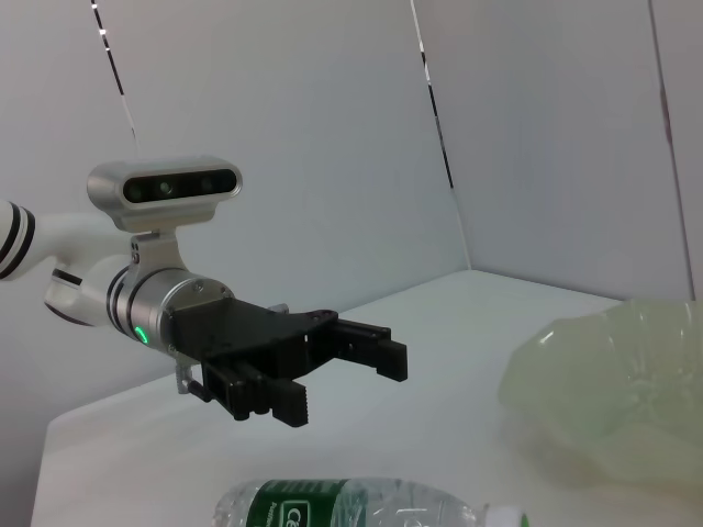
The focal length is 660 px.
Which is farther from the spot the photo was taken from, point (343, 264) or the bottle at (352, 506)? The more distant is point (343, 264).
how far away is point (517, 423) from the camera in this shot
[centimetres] It's 51.2 cm away.
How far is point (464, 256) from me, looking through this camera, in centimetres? Somewhere near 98.9 cm.
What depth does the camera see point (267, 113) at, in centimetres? About 85.9 cm.
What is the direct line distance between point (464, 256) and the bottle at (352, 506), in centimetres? Roughly 66.5 cm.
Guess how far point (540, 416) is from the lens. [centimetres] 43.2 cm, roughly.
